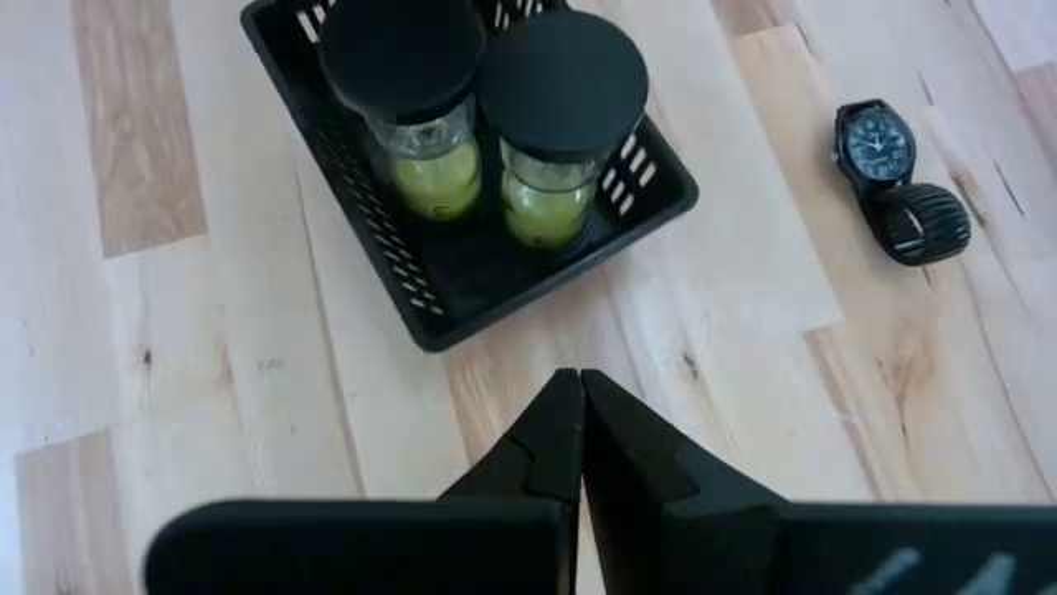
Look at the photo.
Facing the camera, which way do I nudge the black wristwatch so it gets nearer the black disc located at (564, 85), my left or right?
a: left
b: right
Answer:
b
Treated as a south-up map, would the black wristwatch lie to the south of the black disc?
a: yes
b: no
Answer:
b
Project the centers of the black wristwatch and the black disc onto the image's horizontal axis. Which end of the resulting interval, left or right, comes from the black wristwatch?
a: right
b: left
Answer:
a
